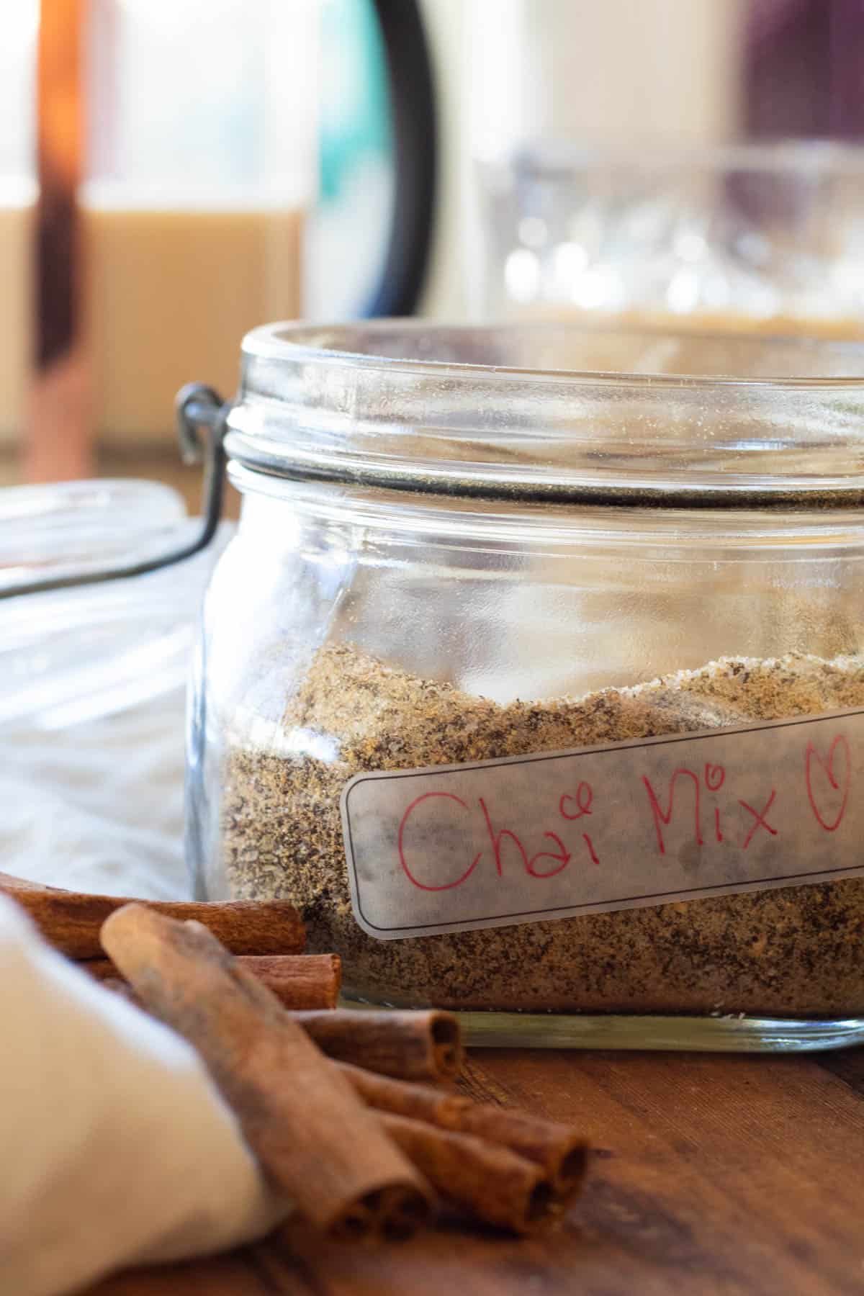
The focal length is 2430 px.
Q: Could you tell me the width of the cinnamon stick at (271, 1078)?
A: Around 14 millimeters.
